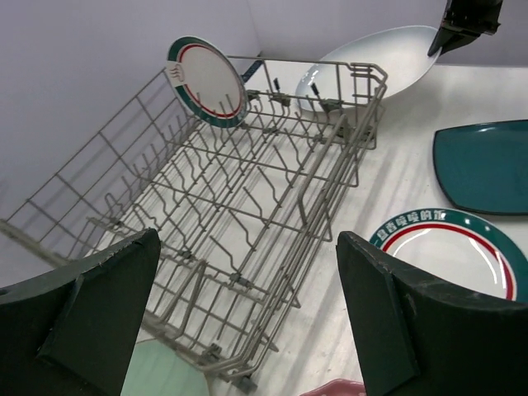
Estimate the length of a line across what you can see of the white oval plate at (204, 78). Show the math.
Real size: about 19.6 cm
Edge pixels: (177, 41), (236, 125)
Apparent size = sqrt((236 - 177)^2 + (125 - 41)^2) = 103 px
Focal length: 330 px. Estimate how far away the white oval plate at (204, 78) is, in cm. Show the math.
Depth = focal length * real size / apparent size = 330 * 19.6 / 103 = 62.8 cm
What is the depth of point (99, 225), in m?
0.631
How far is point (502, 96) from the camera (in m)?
0.596
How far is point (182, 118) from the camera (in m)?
0.772
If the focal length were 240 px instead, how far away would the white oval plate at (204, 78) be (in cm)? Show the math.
Depth = focal length * real size / apparent size = 240 * 19.6 / 103 = 45.7 cm
